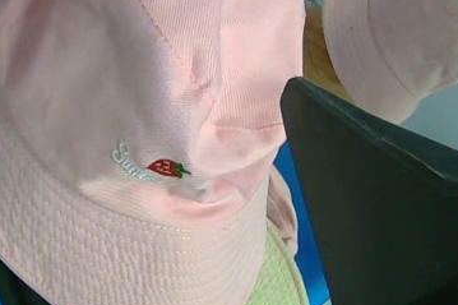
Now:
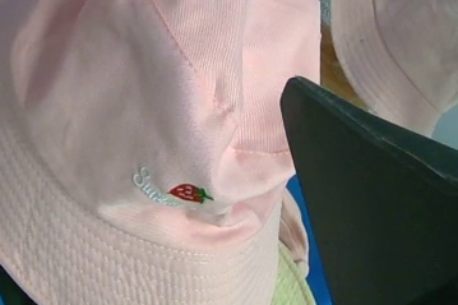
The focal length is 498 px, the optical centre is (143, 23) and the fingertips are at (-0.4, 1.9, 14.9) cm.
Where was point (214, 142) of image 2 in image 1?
[191, 117]
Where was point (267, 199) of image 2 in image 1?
[251, 176]
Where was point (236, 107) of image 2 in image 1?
[213, 83]
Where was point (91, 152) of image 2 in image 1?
[71, 130]
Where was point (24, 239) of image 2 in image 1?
[9, 217]
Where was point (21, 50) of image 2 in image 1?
[1, 31]
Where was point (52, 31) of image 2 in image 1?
[32, 11]
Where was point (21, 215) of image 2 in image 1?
[4, 193]
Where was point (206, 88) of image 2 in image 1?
[182, 64]
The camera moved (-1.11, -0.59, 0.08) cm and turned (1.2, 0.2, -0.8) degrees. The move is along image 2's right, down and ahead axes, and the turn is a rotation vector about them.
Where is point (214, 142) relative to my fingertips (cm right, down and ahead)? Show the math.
Match in image 1: (191, 117)
Lens distortion: small
Without the rotation = (191, 117) rotated by (-1.2, -0.2, 0.8) degrees = (188, 128)
Disparity in x = 188 - 214 = -26 px
Pixels from centre = 188 - 143 = 45 px
Depth = (focal length * move right - pixels from centre * move ahead) / disparity = (498 * (-1.11) - 45 * 0.08) / (-26) = (-552.78 - 3.6) / (-26) = -556.38 / (-26) = 21.4 cm
Right of the camera = (x - centre x) * depth / focal length = (214 - 143) * 21.4 / 498 = 3.1 cm
Down from the camera = (y - centre y) * depth / focal length = (142 - 23) * 21.4 / 498 = 5.1 cm
From the fingertips = (right, down, depth) - fingertips = (3.1, 5.1, 21.4) - (-0.4, 1.9, 14.9) = (3.5, 3.2, 6.5) cm
Between the fingers? no
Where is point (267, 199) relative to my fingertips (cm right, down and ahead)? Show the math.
Match in image 1: (251, 176)
Lens distortion: small
Without the rotation = (251, 176) rotated by (-1.2, -0.2, 0.8) degrees = (248, 189)
Disparity in x = 248 - 267 = -19 px
Pixels from centre = 248 - 143 = 105 px
Depth = (focal length * move right - pixels from centre * move ahead) / disparity = (498 * (-1.11) - 105 * 0.08) / (-19) = (-552.78 - 8.4) / (-19) = -561.18 / (-19) = 29.5 cm
Right of the camera = (x - centre x) * depth / focal length = (267 - 143) * 29.5 / 498 = 7.3 cm
Down from the camera = (y - centre y) * depth / focal length = (199 - 23) * 29.5 / 498 = 10.4 cm
From the fingertips = (right, down, depth) - fingertips = (7.3, 10.4, 29.5) - (-0.4, 1.9, 14.9) = (7.7, 8.5, 14.6) cm
Between the fingers? no
